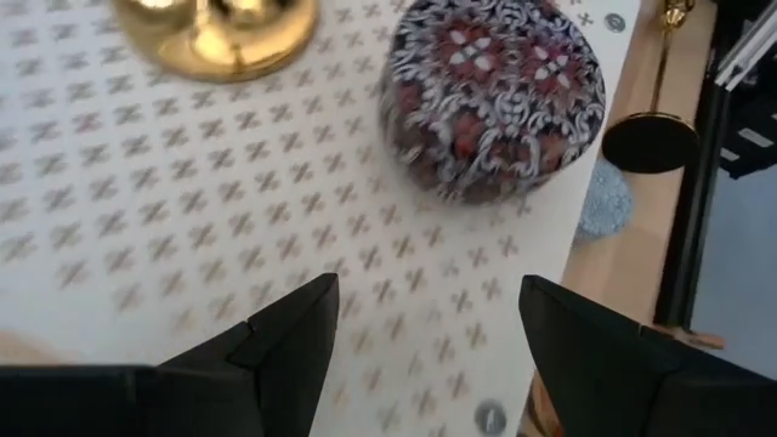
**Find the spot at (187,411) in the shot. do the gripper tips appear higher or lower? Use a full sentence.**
In the shot, the gripper tips appear higher than the spot at (187,411).

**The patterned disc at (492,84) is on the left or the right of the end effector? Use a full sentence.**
To bring the tool in line with the patterned disc at (492,84), nudge it right.

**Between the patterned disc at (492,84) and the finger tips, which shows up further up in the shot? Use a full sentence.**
In the shot, the patterned disc at (492,84) appears further up.

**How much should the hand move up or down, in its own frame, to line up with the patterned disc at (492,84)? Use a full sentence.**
The up/down move of the end effector in its own frame that lines it up with the patterned disc at (492,84) is 54 mm up.

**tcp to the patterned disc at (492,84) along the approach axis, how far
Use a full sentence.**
Along the tool axis, the patterned disc at (492,84) sits beyond the tool tip by 10 mm.

